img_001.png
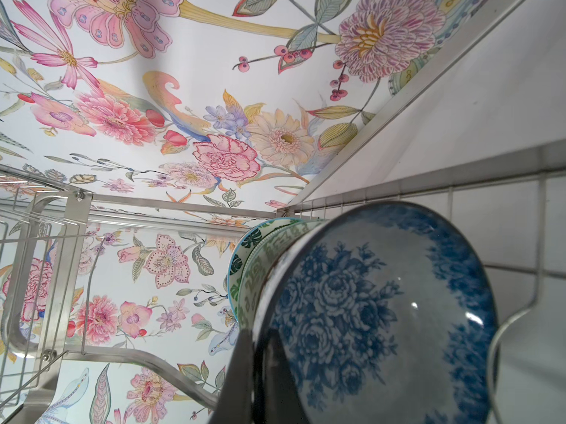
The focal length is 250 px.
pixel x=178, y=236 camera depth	84.3 centimeters
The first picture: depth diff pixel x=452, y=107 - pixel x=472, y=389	7.1 centimeters
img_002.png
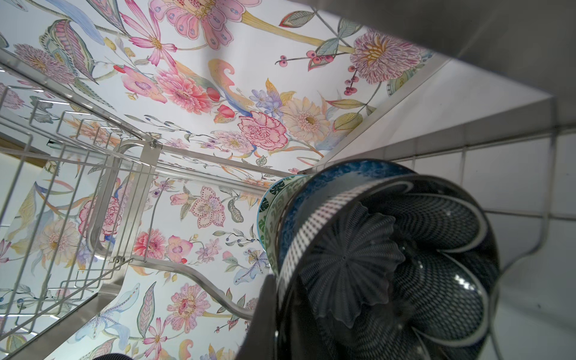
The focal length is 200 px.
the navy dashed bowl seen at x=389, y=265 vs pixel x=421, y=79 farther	pixel x=421, y=79
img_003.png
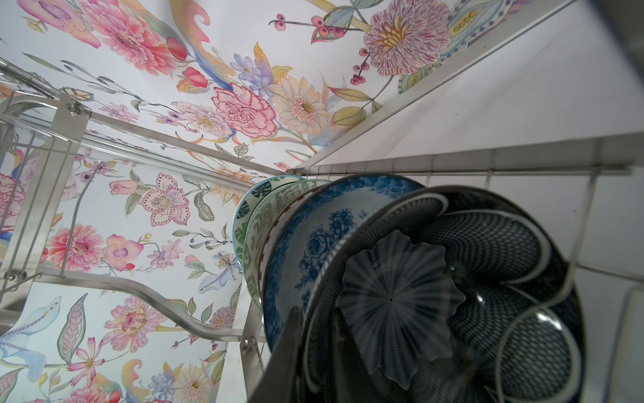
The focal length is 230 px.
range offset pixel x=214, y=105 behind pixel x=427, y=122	22.0 centimeters
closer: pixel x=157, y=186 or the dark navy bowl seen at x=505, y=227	the dark navy bowl seen at x=505, y=227
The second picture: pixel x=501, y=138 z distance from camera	10.8 centimeters
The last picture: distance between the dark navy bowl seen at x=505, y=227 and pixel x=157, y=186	90.2 centimeters
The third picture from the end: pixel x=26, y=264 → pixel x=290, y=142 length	40.4 centimeters
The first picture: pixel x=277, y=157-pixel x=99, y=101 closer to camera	pixel x=99, y=101
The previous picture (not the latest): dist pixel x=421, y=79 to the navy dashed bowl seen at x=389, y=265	22.5 centimeters
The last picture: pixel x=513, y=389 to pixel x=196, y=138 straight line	67.2 centimeters
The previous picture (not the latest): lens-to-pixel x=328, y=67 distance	30.5 centimeters
